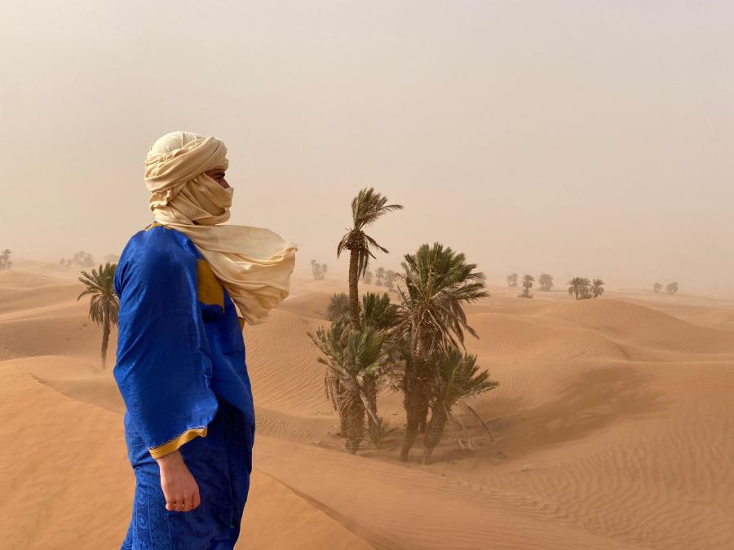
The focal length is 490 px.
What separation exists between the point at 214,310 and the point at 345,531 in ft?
9.66

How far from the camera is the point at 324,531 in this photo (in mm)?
4066

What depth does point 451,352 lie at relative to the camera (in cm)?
1330

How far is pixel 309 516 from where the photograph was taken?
4305mm

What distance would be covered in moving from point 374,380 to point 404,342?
1.35 metres

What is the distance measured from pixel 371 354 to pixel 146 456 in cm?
1088

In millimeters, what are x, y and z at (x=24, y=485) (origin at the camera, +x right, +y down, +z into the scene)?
(-3515, 2157, 5035)

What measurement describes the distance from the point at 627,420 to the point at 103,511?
14317mm

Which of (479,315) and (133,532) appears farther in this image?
(479,315)

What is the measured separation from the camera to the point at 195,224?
202 cm

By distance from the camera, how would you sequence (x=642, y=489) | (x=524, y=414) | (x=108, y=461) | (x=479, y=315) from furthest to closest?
(x=479, y=315) > (x=524, y=414) > (x=642, y=489) > (x=108, y=461)

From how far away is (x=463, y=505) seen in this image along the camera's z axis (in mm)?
6699

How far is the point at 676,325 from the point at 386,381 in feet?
104

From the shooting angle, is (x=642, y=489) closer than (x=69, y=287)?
Yes

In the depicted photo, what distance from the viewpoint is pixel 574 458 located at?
12.5 metres

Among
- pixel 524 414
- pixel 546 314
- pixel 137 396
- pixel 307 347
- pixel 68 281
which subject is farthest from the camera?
pixel 68 281

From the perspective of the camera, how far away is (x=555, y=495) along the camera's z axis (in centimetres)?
1055

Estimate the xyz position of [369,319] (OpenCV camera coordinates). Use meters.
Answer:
(0.06, 1.28, 14.30)

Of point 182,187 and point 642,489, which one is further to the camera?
point 642,489

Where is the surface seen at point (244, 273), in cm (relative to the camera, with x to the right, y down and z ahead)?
(-49, -1, 195)

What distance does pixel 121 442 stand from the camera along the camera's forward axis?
5980 mm

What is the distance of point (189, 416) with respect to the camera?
1.69 meters

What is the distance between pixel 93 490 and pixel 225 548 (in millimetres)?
3912
